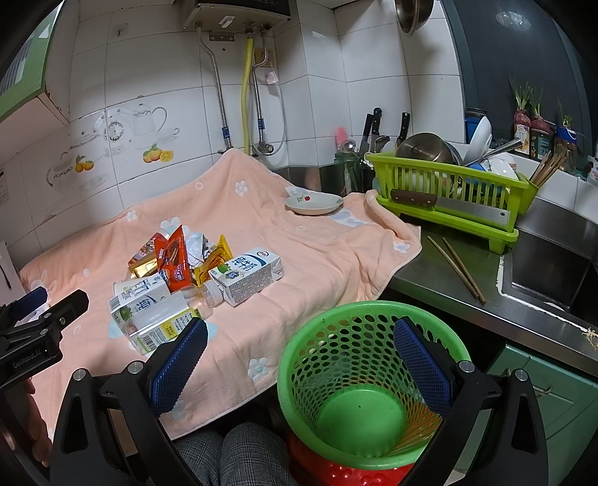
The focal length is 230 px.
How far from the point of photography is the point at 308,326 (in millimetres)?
343

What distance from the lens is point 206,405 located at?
255mm

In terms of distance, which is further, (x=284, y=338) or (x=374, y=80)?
(x=374, y=80)

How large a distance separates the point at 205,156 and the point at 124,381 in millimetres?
754

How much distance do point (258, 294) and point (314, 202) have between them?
1.538 feet

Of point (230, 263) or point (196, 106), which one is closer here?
point (230, 263)

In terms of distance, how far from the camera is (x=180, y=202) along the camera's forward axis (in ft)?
2.06

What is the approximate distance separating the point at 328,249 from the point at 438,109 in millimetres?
653

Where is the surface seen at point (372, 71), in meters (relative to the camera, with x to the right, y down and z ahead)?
(0.290, -0.716, 0.654)

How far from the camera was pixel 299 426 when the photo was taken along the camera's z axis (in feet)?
0.67

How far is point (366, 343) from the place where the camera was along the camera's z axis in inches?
16.13

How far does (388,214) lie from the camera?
512 millimetres

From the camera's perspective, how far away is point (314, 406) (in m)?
0.38

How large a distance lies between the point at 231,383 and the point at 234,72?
0.89 meters

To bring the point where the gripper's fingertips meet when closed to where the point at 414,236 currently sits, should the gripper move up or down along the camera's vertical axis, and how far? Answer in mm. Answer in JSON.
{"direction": "up", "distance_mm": 74}

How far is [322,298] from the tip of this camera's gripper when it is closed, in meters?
0.24

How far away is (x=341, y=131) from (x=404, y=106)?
0.877 ft

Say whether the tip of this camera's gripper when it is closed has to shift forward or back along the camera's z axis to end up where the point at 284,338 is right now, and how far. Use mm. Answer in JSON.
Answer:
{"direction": "forward", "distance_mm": 195}

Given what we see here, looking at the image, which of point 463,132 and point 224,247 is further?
point 463,132

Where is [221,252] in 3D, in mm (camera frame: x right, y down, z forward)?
(-136, -4, 391)

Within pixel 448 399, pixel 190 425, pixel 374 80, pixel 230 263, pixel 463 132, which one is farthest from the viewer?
pixel 374 80

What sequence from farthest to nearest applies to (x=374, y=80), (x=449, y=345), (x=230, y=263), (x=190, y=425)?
1. (x=374, y=80)
2. (x=230, y=263)
3. (x=449, y=345)
4. (x=190, y=425)

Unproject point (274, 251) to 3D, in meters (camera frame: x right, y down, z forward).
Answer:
(-0.049, -0.007, 0.482)

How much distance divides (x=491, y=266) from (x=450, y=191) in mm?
193

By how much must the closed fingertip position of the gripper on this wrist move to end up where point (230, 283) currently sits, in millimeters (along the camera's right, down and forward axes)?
(-99, 6, 195)

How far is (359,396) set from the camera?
431 mm

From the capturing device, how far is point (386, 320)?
0.37m
